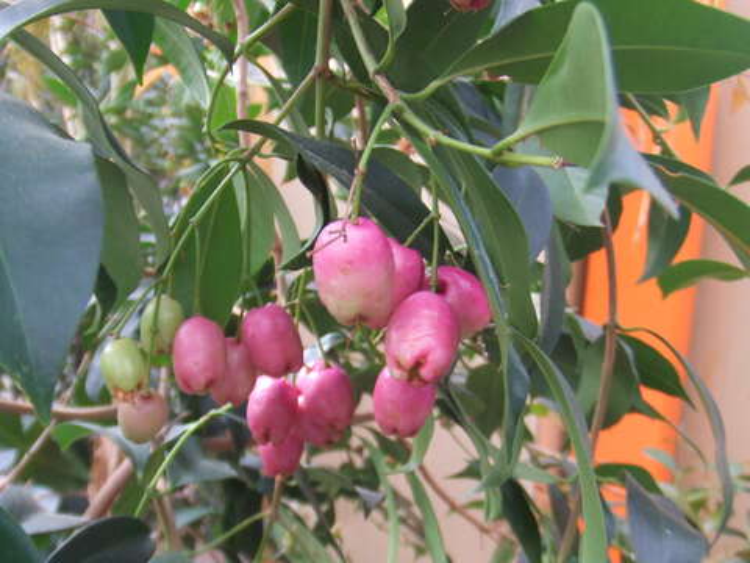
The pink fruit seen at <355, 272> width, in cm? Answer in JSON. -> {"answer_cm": 2.0}
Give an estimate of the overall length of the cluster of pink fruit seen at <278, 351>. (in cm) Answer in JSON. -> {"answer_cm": 8.6}
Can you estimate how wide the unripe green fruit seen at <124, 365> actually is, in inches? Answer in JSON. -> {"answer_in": 0.4}
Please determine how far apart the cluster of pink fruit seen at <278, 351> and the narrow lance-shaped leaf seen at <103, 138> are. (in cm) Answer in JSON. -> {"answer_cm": 6.2}
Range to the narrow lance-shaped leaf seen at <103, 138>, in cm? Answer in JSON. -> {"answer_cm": 24.2}
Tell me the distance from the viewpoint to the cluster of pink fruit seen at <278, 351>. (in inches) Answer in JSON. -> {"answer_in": 10.5}
